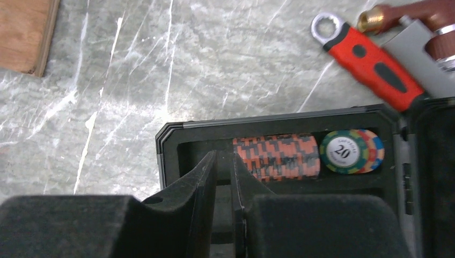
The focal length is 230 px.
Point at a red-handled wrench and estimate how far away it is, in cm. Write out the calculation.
Pixel: (360, 56)
Edges: (354, 76), (379, 48)
Apparent size = √((379 − 354)² + (76 − 48)²) = 38 px
True size ≈ 3.5 cm
Distance = focal length × true size / apparent size = 230 × 3.5 / 38 = 21.2 cm
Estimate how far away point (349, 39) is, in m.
0.229
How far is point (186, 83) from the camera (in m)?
0.256
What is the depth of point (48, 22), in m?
0.257
